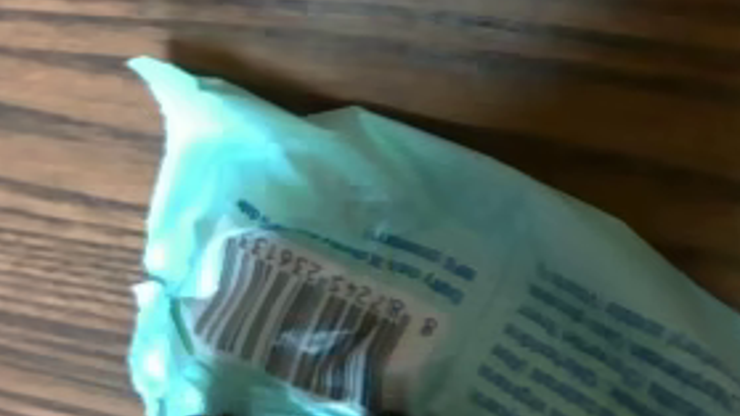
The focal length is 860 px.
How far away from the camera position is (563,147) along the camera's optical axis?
9.4cm

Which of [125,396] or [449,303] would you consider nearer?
[449,303]

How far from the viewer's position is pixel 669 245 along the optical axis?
96 mm

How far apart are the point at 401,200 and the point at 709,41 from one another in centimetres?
3.4

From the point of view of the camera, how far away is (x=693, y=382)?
0.09 m

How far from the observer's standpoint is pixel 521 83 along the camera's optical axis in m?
0.09

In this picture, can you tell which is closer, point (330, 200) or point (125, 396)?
point (330, 200)

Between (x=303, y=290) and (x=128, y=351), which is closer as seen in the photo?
(x=303, y=290)

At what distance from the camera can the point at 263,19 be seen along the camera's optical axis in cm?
9.5

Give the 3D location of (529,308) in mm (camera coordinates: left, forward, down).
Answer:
(-16, 87, 10)

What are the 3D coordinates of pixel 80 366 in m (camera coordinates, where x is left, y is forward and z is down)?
(0.043, 0.128, 0.024)

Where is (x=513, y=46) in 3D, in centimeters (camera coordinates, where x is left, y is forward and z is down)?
(-1.5, 9.0, -1.7)

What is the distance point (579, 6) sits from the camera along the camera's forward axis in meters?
0.09

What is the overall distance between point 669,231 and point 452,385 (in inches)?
1.18

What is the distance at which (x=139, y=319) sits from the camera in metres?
0.12

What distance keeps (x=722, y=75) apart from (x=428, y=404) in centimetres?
4.3

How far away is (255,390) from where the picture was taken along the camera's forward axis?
0.09 m

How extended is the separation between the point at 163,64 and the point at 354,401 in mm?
45

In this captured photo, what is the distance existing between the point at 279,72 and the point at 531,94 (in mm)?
28

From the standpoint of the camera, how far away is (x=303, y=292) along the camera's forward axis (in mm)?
87

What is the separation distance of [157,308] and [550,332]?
51 mm
